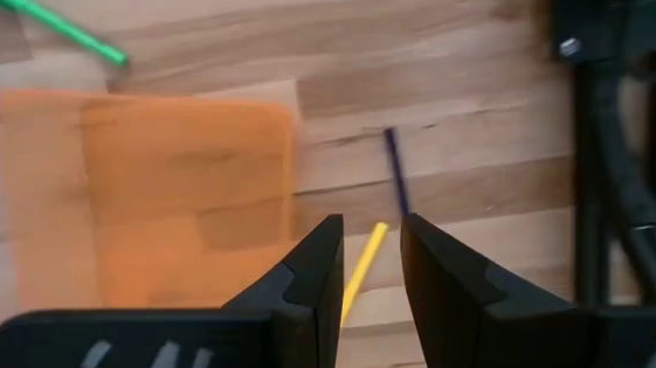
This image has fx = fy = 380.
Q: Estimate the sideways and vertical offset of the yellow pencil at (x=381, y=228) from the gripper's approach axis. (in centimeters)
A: 2 centimeters to the right, 10 centimeters down
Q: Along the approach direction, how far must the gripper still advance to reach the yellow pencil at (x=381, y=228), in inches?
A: 7 inches
